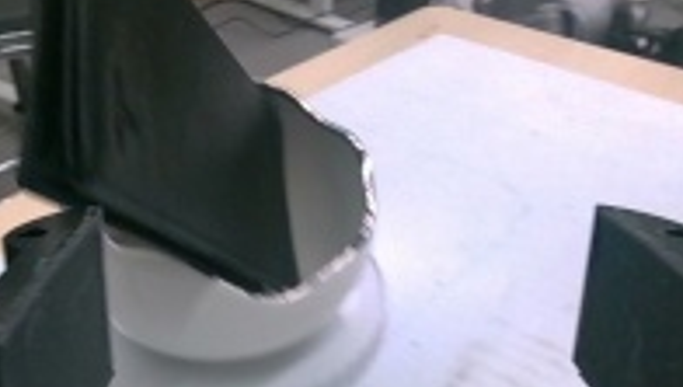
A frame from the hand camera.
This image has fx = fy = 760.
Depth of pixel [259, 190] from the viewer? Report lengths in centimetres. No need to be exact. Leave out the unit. 32
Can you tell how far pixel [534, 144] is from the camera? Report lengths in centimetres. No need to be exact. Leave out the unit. 54
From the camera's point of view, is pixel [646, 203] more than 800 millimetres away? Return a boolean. False
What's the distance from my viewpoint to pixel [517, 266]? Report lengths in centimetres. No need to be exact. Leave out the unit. 42
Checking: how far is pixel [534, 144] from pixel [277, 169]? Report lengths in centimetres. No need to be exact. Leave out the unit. 25
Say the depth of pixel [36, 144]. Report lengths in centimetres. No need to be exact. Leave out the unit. 18
